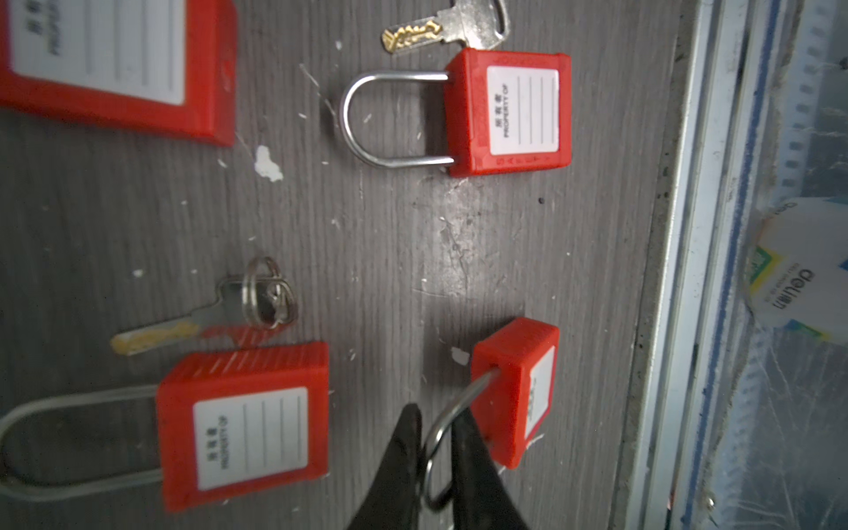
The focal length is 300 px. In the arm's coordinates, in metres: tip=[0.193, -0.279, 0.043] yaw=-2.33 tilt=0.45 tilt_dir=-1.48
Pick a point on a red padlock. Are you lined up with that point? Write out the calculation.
Red padlock: at (508, 91)
Going straight down, the gripper lands at: (407, 367)
Offset right in the picture ≈ 0.032 m
Offset up in the picture ≈ 0.101 m
Picture right, in the arm's axes = (cos(yaw), sin(yaw)) = (cos(-2.33), sin(-2.33)) = (-0.688, -0.725)
Picture up, in the arm's axes = (-sin(yaw), cos(yaw)) = (0.725, -0.688)
Move = offset right * picture right + offset up * picture up = 0.032 * (-0.688, -0.725) + 0.101 * (0.725, -0.688) = (0.051, -0.093) m
Goal = tip + move = (0.193, -0.279) + (0.051, -0.093) = (0.244, -0.372) m
Length of the move = sqrt(0.051^2 + (-0.093)^2) = 0.106 m
Lined up (within 0.02 m)? 0.106 >= 0.02, so no
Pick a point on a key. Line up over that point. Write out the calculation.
Key: at (466, 23)
Going straight down, the gripper lands at: (407, 367)
Offset right in the picture ≈ 0.025 m
Offset up in the picture ≈ 0.130 m
Picture right, in the arm's axes = (cos(yaw), sin(yaw)) = (cos(-2.33), sin(-2.33)) = (-0.688, -0.725)
Picture up, in the arm's axes = (-sin(yaw), cos(yaw)) = (0.725, -0.688)
Move = offset right * picture right + offset up * picture up = 0.025 * (-0.688, -0.725) + 0.130 * (0.725, -0.688) = (0.077, -0.108) m
Goal = tip + move = (0.193, -0.279) + (0.077, -0.108) = (0.270, -0.387) m
Length of the move = sqrt(0.077^2 + (-0.108)^2) = 0.133 m
Lined up before moving (within 0.02 m)? 0.133 >= 0.02, so no
